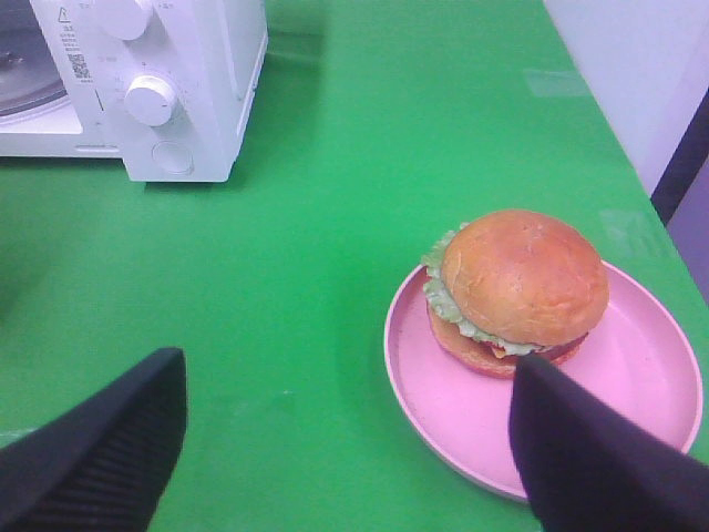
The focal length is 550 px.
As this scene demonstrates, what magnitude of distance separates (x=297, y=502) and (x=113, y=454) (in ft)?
0.93

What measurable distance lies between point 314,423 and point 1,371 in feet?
0.74

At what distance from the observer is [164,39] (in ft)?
1.35

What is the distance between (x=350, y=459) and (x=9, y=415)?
0.754ft

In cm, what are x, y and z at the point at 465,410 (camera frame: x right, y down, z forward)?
(7.4, 11.1, 37.5)

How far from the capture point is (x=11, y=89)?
0.57 m

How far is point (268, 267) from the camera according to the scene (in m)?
0.46

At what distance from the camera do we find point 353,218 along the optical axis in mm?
503

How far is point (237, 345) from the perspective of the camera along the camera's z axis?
410 mm

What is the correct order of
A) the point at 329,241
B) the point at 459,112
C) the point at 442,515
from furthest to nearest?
1. the point at 459,112
2. the point at 329,241
3. the point at 442,515

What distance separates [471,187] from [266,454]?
1.016 feet

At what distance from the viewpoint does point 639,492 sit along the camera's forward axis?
74 millimetres

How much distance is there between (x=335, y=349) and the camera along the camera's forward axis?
409 millimetres

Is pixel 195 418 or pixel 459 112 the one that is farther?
pixel 459 112

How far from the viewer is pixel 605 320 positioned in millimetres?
423

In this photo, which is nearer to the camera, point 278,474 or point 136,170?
point 278,474

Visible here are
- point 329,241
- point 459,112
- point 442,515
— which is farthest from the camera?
point 459,112

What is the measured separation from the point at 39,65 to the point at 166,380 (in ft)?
2.03

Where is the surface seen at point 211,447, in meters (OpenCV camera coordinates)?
(-0.093, 0.130, 0.360)

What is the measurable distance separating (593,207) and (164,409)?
1.624ft

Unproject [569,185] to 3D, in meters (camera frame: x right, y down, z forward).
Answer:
(0.207, -0.059, 0.539)

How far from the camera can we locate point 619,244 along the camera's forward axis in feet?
1.60

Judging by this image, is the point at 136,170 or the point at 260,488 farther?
the point at 136,170
